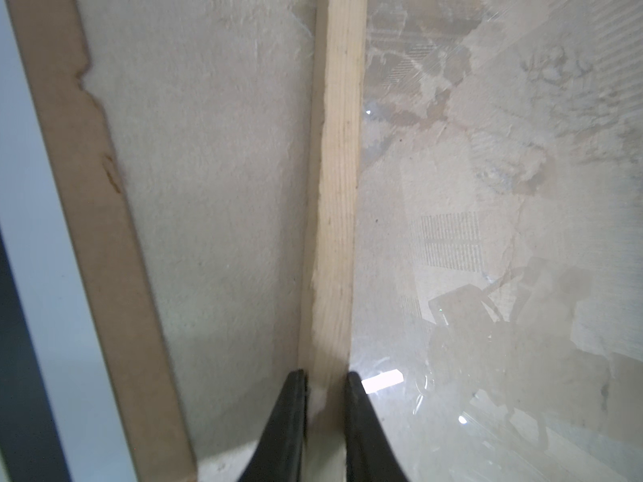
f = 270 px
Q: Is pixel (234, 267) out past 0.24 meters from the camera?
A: no
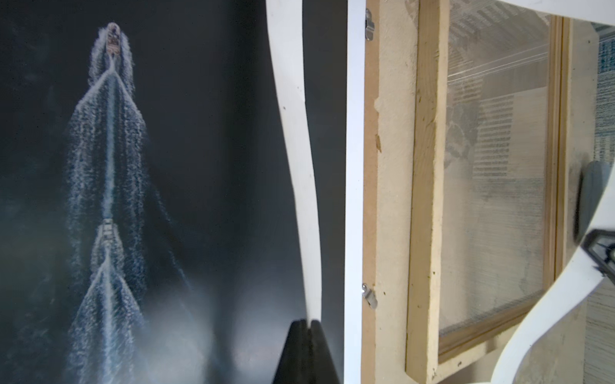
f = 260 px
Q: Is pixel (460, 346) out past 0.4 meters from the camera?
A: no
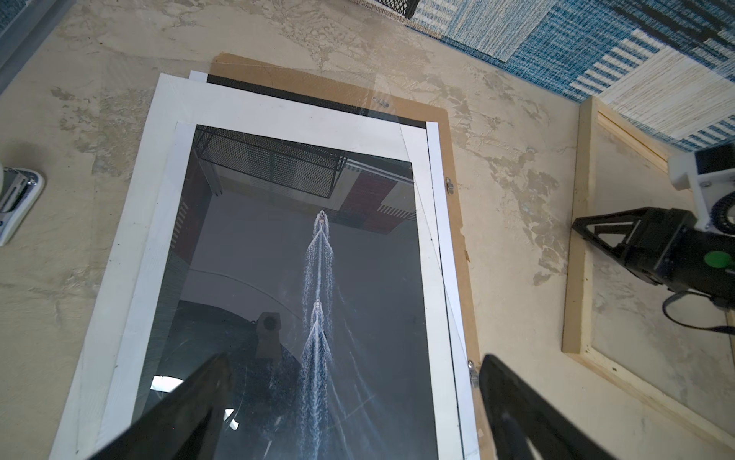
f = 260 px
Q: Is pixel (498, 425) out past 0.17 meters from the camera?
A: no
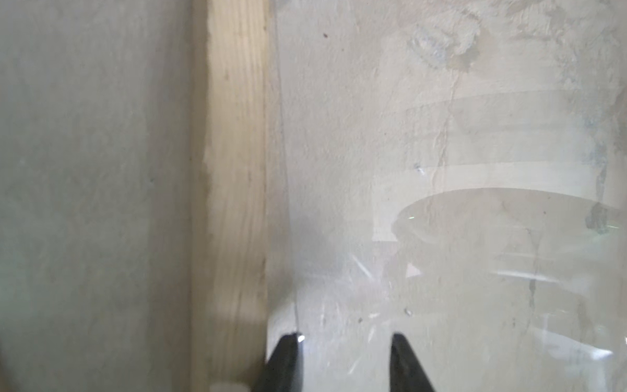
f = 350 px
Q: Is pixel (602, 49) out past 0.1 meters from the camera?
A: yes
